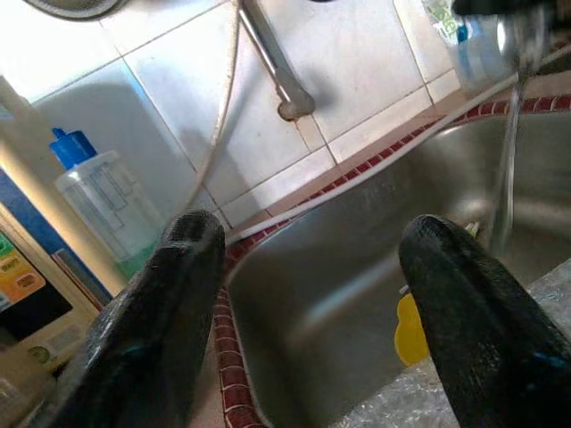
1. Find which of point 543,151 and point 448,155 lies farther from the camera. Reply in plain English.
Point 448,155, it's more distant.
2. Next, the distance between point 98,321 and point 543,151. Reply in plain English.
Approximately 478 millimetres.
3. Depth difference? point 459,168 vs. point 98,321. Reply in plain English.
428 millimetres, approximately.
4. How much further from the lens than point 38,91 is point 336,80? Reply in plain English.
I'd say 96 millimetres.
5. Need depth of point 290,342 from the camera. Reply in plain English.
The depth is 428 millimetres.
